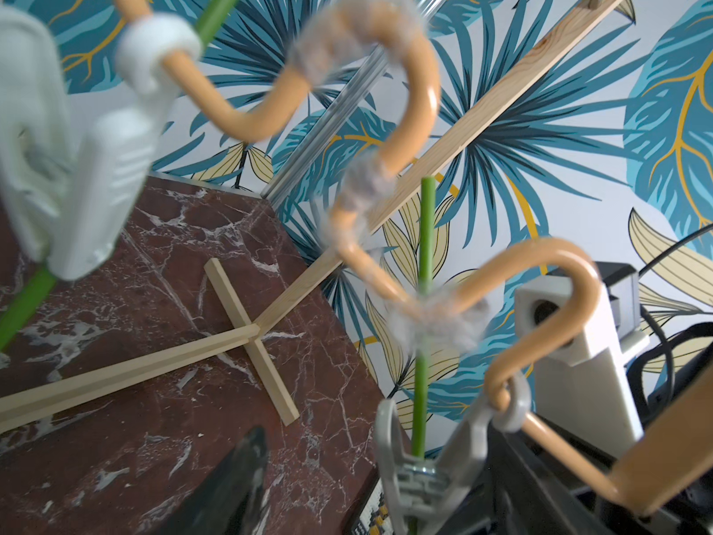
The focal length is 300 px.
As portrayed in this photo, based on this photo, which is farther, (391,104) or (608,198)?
(391,104)

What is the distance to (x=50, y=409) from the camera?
0.27 meters

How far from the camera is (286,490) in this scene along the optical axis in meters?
0.40

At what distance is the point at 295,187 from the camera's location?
32.06 inches

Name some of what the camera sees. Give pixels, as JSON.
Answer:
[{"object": "thin green stem", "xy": [424, 277]}]

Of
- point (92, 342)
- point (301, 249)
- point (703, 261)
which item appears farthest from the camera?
point (301, 249)

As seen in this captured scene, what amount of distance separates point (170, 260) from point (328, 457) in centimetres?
37.1

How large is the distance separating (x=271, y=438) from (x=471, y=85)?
684mm

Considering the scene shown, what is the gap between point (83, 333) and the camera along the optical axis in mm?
344

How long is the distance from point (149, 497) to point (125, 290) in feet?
0.74

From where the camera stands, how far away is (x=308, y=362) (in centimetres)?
55.6

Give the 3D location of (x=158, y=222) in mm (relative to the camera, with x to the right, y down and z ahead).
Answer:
(-314, -68, 502)

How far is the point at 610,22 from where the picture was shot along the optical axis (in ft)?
1.56

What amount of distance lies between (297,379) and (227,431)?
14.4 centimetres

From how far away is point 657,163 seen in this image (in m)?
0.45

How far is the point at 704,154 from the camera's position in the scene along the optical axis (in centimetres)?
42.6

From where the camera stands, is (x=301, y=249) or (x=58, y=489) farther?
(x=301, y=249)

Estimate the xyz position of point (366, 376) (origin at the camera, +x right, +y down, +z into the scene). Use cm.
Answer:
(2.4, 22.3, 65.6)
